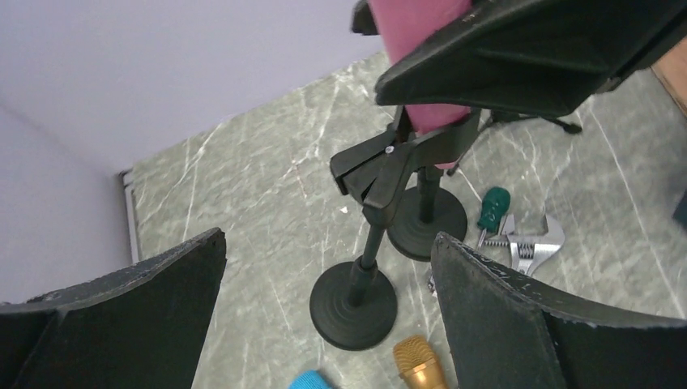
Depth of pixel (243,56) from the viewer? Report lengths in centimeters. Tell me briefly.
The range from the camera to pixel (243,56) is 56.6cm.
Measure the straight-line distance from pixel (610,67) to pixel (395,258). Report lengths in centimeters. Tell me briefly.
The estimated distance from pixel (395,258) to pixel (610,67) is 38.1cm.
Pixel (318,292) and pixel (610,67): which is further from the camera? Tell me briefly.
Comparing pixel (610,67) and pixel (318,292), the more distant object is pixel (318,292).
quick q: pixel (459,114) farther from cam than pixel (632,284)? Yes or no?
no
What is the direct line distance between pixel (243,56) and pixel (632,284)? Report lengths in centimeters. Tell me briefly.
Taking depth into account, pixel (243,56) and pixel (632,284) are 62.3cm apart.
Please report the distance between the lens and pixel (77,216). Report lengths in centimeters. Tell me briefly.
Pixel (77,216) has a depth from the camera of 52.9cm.
